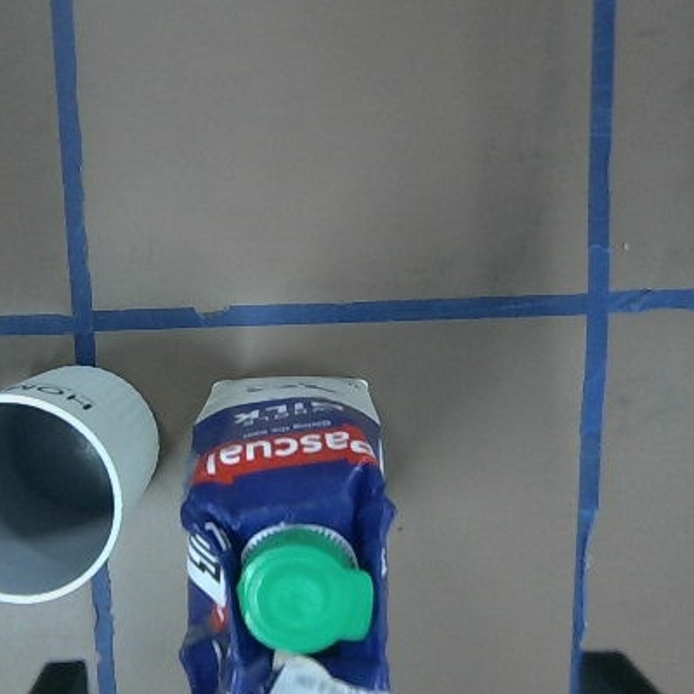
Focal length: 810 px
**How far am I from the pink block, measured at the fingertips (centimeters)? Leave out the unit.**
No pink block visible.

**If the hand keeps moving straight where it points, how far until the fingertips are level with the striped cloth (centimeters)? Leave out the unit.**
Not found.

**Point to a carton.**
x=288, y=571

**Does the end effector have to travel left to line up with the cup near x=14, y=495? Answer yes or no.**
Yes.

